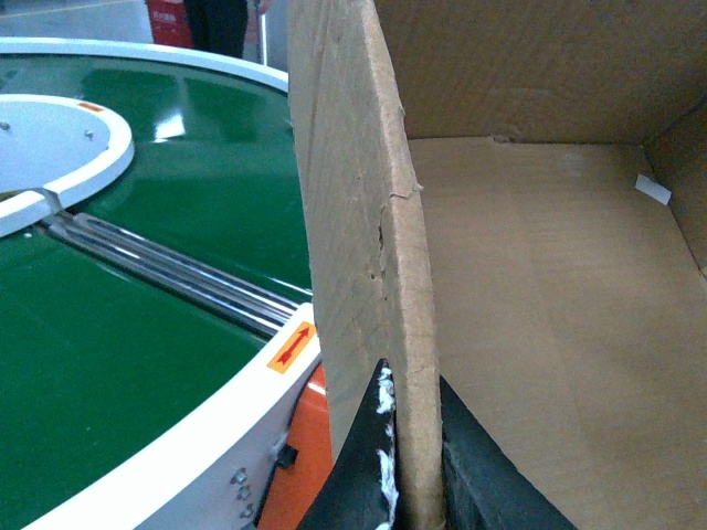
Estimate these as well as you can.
1. Depth to the surface at (411,375), please. (in m) Use a full sentence.
The depth of the surface at (411,375) is 0.075 m.
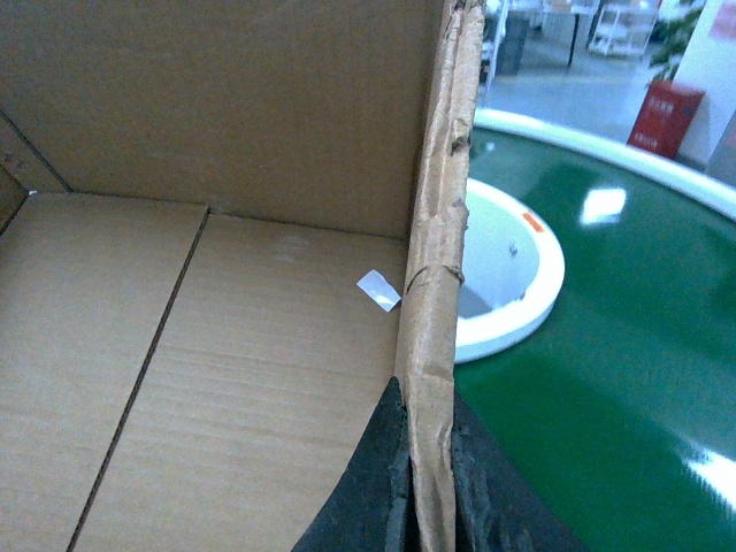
2. Depth to the surface at (260,491), please. (in m) Use a full sentence.
The depth of the surface at (260,491) is 0.242 m.
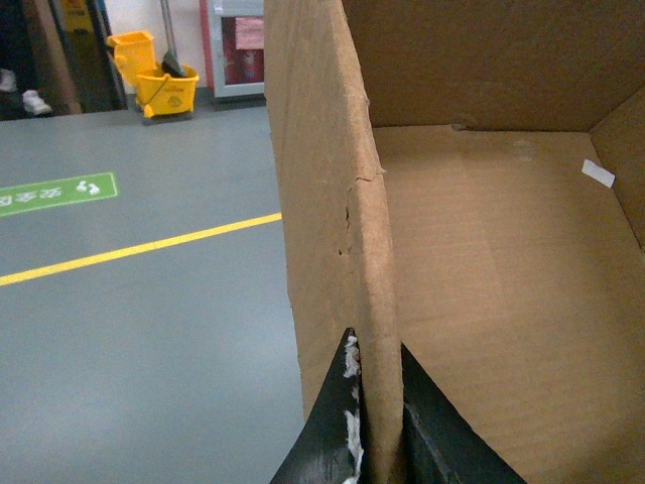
3. Depth to the surface at (421,172), please. (in m) Use a full sentence.
The depth of the surface at (421,172) is 0.322 m.
